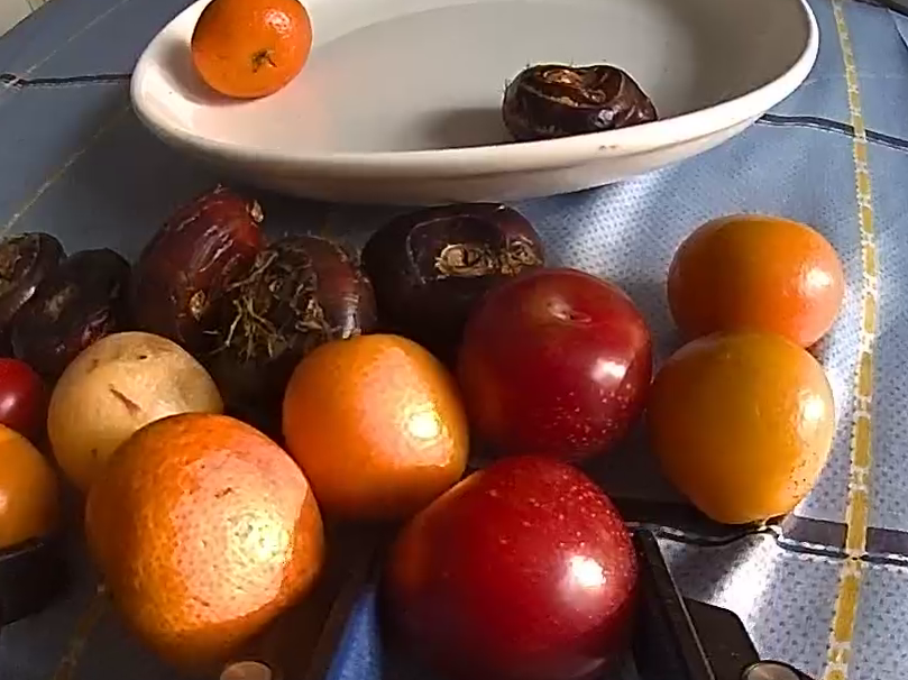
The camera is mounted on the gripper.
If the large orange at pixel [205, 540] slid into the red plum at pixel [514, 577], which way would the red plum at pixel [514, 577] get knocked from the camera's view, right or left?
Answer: right
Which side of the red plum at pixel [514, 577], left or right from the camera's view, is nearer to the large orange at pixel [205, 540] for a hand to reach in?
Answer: left
